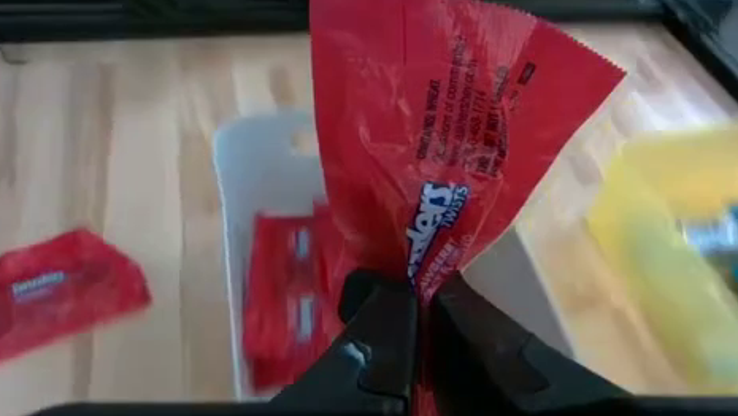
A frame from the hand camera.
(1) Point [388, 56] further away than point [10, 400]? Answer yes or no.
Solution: no
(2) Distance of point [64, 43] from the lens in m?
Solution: Its depth is about 0.414 m.
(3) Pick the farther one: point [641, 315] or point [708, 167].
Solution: Point [708, 167], it's more distant.
